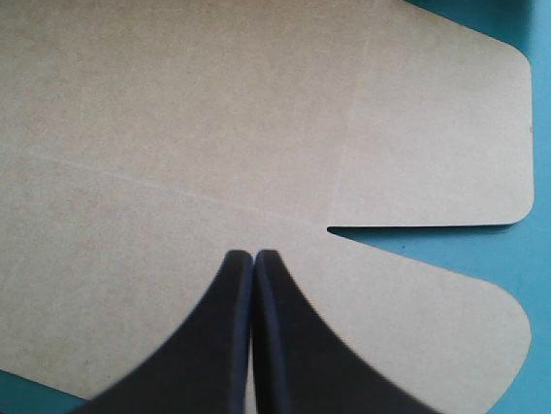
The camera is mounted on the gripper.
Where's the lid located at column 181, row 93 relative to you, gripper frame, all three ways? Report lengths in cm. Answer: 4.2 left; 0.7 up; 18.2 forward
